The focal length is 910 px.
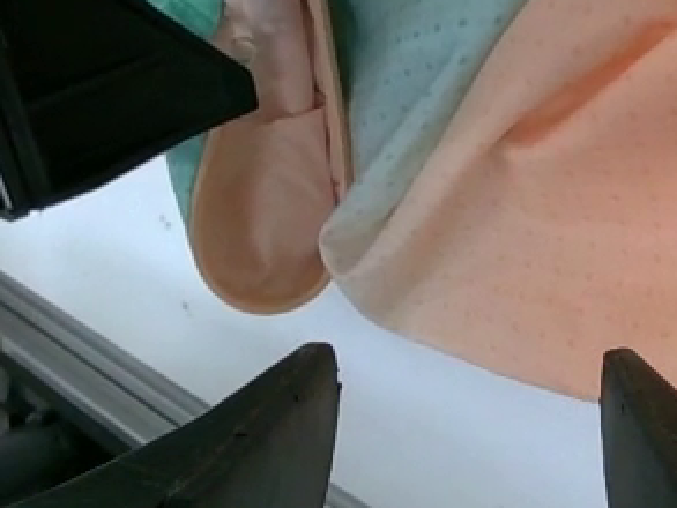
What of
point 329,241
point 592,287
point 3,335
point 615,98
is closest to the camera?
point 615,98

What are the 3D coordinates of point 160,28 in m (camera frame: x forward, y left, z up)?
(0.251, 0.046, 0.060)

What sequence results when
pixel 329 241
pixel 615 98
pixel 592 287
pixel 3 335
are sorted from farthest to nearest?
pixel 3 335 > pixel 329 241 > pixel 592 287 > pixel 615 98

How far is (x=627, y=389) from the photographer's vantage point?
0.386 ft

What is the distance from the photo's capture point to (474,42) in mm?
232

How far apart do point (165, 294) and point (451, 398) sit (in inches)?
7.37

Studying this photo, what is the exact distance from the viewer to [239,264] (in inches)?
12.14

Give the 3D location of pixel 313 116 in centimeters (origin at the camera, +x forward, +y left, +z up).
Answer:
(31.4, 0.8, 4.7)

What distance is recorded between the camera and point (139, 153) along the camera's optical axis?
24.9 cm

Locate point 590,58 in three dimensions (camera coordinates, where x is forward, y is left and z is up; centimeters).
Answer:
(20.8, -5.9, 4.6)

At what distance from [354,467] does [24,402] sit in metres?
0.303

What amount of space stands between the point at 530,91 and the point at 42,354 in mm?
425

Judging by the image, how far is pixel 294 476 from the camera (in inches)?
4.82

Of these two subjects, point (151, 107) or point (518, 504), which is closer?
point (151, 107)

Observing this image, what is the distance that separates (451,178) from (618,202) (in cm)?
4.4

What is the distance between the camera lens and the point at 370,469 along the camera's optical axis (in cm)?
36.5

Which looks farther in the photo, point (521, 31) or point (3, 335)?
point (3, 335)

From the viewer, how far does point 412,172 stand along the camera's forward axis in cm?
25.4

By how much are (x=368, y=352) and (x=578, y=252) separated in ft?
0.416

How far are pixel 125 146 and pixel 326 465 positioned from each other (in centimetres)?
13.0

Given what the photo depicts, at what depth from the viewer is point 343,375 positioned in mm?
365

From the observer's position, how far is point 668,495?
85 millimetres

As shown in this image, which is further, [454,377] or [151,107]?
[454,377]
